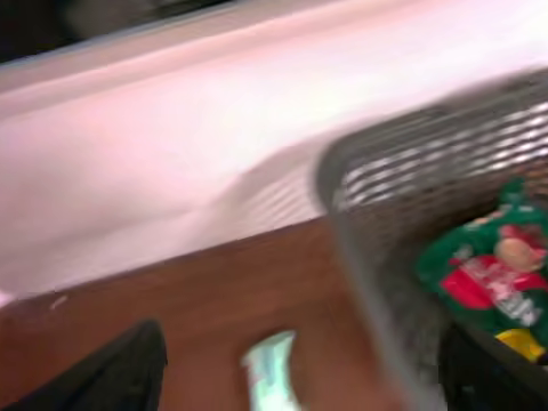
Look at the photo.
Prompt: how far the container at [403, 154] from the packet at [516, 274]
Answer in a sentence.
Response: The vector from the container at [403, 154] to the packet at [516, 274] has a length of 8.7 inches.

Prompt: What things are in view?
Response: A dark grey basket with a green and red packet in it, a pale green and white item on a brown surface, a pale wall behind, and dark gripper fingers at the bottom edge.

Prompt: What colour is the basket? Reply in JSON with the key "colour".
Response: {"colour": "dark grey"}

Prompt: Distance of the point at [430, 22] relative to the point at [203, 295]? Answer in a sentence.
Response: The actual distance between the point at [203, 295] and the point at [430, 22] is close to 21.1 inches.

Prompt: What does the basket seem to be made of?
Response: It seems to be made of plastic.

